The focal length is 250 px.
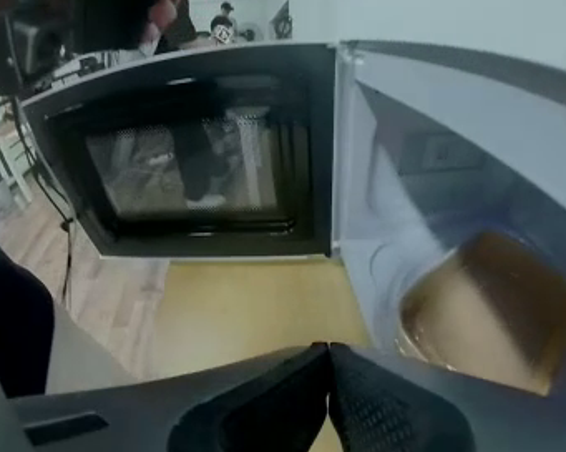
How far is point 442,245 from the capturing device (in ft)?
0.86

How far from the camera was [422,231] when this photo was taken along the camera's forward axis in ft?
0.91

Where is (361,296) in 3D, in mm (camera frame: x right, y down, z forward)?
(81, 75, 250)

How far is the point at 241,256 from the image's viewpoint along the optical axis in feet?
1.06

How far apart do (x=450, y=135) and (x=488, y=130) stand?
0.23m

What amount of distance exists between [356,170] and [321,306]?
154 millimetres

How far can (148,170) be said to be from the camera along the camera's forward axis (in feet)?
0.88

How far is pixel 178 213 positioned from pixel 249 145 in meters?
0.13

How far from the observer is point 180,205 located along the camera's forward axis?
0.30 metres

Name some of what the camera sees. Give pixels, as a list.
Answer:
- rounded-square brown container [492, 313]

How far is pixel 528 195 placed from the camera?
234 millimetres

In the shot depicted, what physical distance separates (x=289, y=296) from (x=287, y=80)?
225 millimetres

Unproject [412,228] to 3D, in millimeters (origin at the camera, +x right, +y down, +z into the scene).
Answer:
(158, 4, 280)

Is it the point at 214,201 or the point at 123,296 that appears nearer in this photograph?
the point at 214,201

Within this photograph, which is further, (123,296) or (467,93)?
(123,296)

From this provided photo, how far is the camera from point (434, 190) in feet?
0.90

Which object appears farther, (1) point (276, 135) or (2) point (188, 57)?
(1) point (276, 135)

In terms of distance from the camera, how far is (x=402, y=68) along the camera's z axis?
0.317 feet
